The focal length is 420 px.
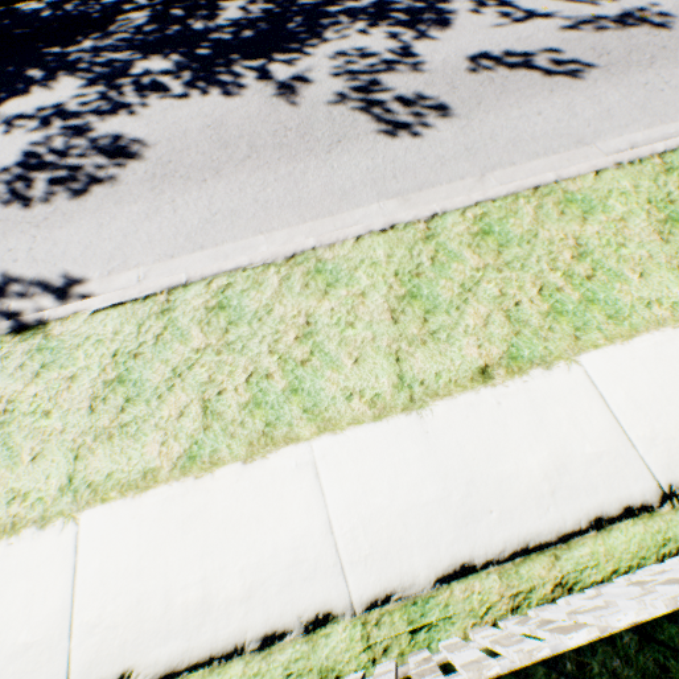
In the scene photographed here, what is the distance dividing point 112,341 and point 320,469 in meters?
2.32

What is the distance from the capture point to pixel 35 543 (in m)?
3.11

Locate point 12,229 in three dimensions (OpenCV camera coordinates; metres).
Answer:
(-3.84, -1.30, 5.19)

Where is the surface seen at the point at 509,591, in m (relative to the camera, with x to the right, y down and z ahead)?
(1.06, 1.57, 2.57)

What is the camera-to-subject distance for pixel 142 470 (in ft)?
10.8

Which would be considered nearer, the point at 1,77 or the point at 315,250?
the point at 315,250

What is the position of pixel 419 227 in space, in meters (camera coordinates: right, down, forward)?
(0.82, -1.14, 4.30)

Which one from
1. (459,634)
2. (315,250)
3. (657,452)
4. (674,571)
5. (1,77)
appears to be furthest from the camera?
(1,77)

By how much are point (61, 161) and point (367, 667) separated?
666cm

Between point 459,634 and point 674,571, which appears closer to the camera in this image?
point 674,571

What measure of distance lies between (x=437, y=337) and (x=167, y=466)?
240cm

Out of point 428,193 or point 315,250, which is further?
point 428,193

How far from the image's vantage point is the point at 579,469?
9.51 feet

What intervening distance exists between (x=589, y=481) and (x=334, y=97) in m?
5.63

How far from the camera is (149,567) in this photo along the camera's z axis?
2.92 metres

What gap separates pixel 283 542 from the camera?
2.90 m

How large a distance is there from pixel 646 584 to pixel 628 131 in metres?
5.08

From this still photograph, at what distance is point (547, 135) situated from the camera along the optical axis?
5018 millimetres

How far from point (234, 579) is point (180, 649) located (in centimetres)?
48

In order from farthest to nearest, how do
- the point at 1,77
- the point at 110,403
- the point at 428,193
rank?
the point at 1,77 → the point at 428,193 → the point at 110,403

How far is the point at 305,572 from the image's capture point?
9.12 ft

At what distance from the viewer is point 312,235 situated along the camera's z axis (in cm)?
458

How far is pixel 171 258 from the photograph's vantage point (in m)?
4.64
